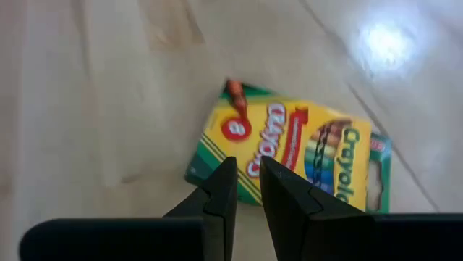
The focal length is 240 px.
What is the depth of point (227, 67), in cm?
17.4
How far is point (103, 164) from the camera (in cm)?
13.6
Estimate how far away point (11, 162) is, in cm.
13.4
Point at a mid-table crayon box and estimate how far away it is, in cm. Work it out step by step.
Position in the image: (315, 138)
Edges: (203, 131), (367, 177)
Size in the image = √((367 − 203)² + (177 − 131)²) = 170 px
Physical size ≈ 9.5 cm
Distance = focal length × physical size ÷ size in the image = 240 × 9.5 ÷ 170 = 13.4 cm
